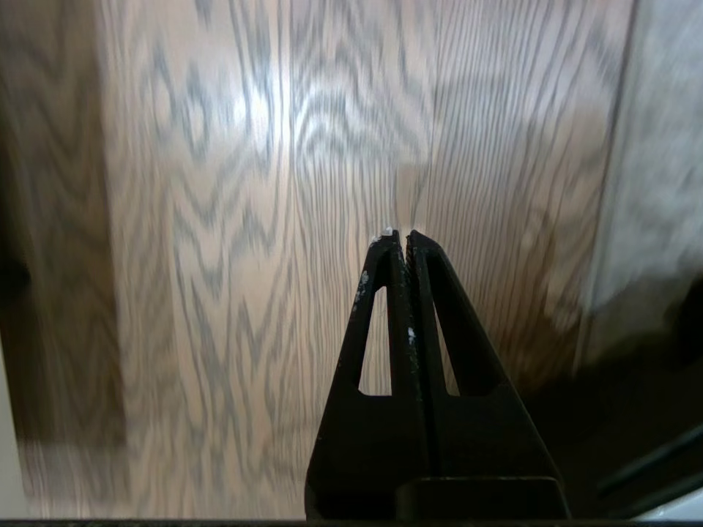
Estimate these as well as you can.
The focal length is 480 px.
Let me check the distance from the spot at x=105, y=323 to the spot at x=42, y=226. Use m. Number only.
0.12

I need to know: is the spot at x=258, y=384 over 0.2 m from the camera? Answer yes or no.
yes

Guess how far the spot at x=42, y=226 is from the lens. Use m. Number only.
0.49

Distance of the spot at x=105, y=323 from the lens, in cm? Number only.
52

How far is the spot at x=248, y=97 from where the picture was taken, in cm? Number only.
44

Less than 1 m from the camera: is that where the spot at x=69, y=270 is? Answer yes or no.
yes

